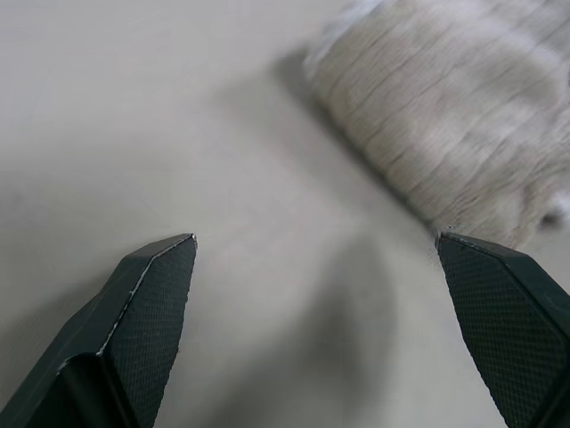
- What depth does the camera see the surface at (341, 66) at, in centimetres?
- Approximately 13.0 cm
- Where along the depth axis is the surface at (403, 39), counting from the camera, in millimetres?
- Approximately 124 mm
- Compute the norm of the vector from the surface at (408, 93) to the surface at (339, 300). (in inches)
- Approximately 2.9 in
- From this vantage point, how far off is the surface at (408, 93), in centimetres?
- Approximately 12.2 cm
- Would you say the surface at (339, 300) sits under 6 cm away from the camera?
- No
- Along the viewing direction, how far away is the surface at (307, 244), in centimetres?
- Approximately 11.5 cm
